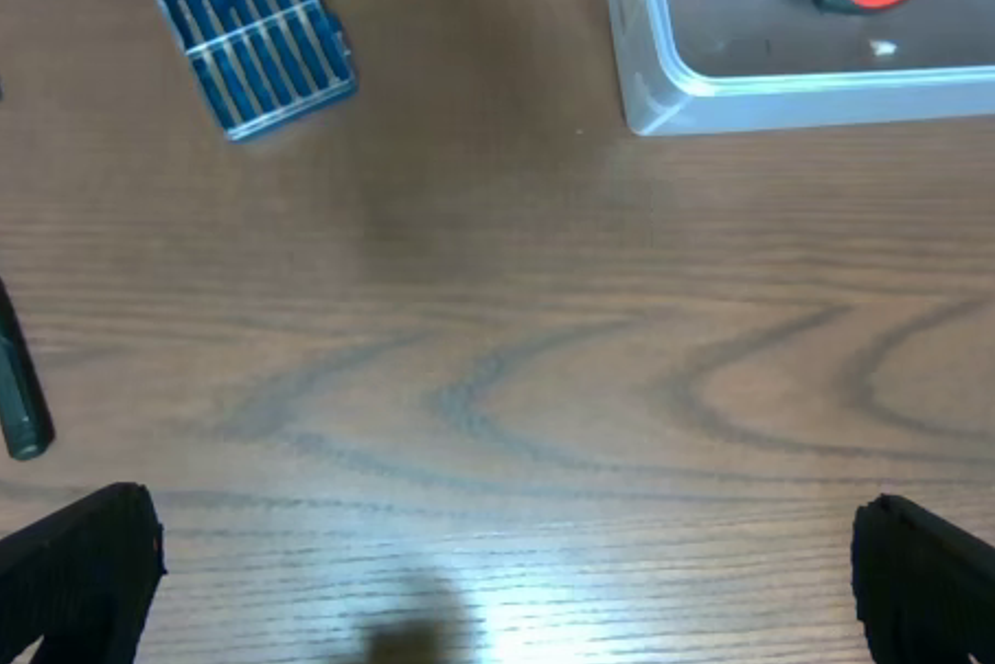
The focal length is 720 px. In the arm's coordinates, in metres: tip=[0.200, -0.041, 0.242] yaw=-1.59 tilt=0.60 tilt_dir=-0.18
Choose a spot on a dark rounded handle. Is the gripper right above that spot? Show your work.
Dark rounded handle: at (29, 432)
Where the gripper would land: (447, 418)
Error right in the picture ≈ -0.188 m
Error up in the picture ≈ -0.007 m
Picture right, in the arm's axes = (cos(yaw), sin(yaw)) = (cos(-1.59), sin(-1.59)) = (-0.019, -1.000)
Picture up, in the arm's axes = (-sin(yaw), cos(yaw)) = (1.000, -0.019)
Move = error right × picture right + error up × picture up = -0.188 × (-0.019, -1.000) + (-0.007) × (1.000, -0.019) = (-0.003, 0.188) m
New position = tip + move = (0.200, -0.041) + (-0.003, 0.188) = (0.197, 0.147) m
Length of the move = √((-0.003)² + 0.188²) = 0.188 m
Lined up (within 0.02 m)? 0.188 ≥ 0.02, so no
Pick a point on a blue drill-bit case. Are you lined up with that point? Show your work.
Blue drill-bit case: at (257, 31)
Where the gripper would land: (447, 418)
Error right in the picture ≈ -0.097 m
Error up in the picture ≈ 0.186 m
Picture right, in the arm's axes = (cos(yaw), sin(yaw)) = (cos(-1.59), sin(-1.59)) = (-0.019, -1.000)
Picture up, in the arm's axes = (-sin(yaw), cos(yaw)) = (1.000, -0.019)
Move = error right × picture right + error up × picture up = -0.097 × (-0.019, -1.000) + 0.186 × (1.000, -0.019) = (0.188, 0.093) m
New position = tip + move = (0.200, -0.041) + (0.188, 0.093) = (0.388, 0.052) m
Length of the move = √(0.188² + 0.093²) = 0.210 m
Lined up (within 0.02 m)? 0.210 ≥ 0.02, so no
